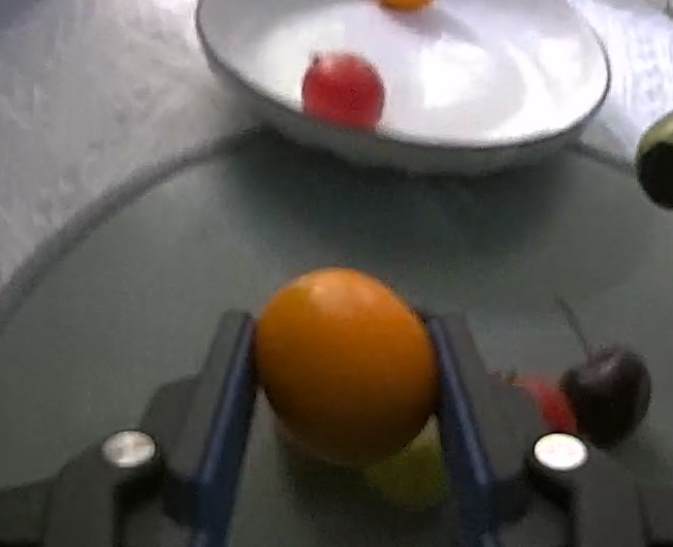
What's the depth of the point at [610, 2] in this frame in millimeters? Use a full sentence.

In this image, the depth of the point at [610, 2] is roughly 348 mm.

Tell me the distance from the viewpoint to the dark cherry-like fruit located at [607, 394]. Report lengths in millimeters. Use a full sentence.

The distance from the camera to the dark cherry-like fruit located at [607, 394] is 159 mm.

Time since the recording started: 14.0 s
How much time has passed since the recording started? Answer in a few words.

14.0 s

Which is farther from the spot the photo was taken from, the grey-green round mat located at [96, 335] or the large orange fruit located at [346, 366]? Use a full sentence.

Checking the grey-green round mat located at [96, 335] against the large orange fruit located at [346, 366], the farther from the camera turns out to be the grey-green round mat.

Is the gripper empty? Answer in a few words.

No, it isn't empty

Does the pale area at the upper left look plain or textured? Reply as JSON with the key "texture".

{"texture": "textured"}

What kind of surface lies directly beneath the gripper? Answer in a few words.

A grey-green round surface

